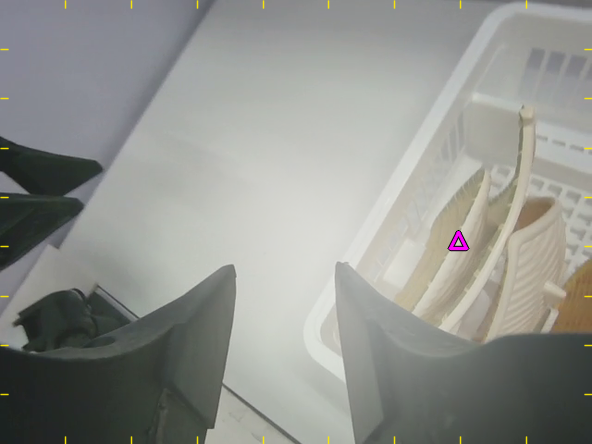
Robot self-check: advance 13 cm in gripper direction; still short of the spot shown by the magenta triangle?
Nope
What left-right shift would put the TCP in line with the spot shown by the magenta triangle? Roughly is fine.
Right by 12 cm
